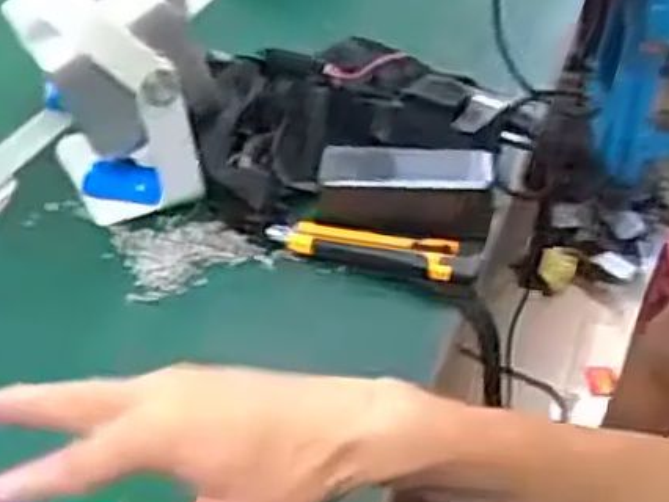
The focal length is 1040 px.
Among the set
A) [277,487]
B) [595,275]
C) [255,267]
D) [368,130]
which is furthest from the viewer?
[595,275]

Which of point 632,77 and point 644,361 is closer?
point 644,361

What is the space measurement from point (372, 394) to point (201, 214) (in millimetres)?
420

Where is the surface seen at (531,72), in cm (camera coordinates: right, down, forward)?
(22.5, -20.4, 118.4)

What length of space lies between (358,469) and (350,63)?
0.543m

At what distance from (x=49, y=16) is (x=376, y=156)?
10.04 inches

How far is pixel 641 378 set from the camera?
3.691ft

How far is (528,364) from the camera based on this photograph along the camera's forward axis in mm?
1750

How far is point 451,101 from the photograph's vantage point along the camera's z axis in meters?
0.844

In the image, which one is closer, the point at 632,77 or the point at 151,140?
the point at 151,140

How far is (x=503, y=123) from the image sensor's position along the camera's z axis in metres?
0.847

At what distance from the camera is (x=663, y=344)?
42.72 inches

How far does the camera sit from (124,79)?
2.395ft

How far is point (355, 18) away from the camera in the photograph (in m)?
1.326

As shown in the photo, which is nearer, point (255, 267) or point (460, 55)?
point (255, 267)

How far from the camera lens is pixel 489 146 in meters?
0.835

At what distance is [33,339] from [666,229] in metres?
1.446

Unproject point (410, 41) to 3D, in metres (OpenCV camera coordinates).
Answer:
(0.096, -0.264, 1.310)

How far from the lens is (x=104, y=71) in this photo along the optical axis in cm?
72.2

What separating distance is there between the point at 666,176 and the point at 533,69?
3.178 ft

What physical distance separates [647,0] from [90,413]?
1825 millimetres

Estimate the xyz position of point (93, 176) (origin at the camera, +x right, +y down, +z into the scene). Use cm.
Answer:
(-18.9, -5.9, 82.3)

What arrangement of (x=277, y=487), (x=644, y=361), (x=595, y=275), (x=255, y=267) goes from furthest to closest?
(x=595, y=275)
(x=644, y=361)
(x=255, y=267)
(x=277, y=487)
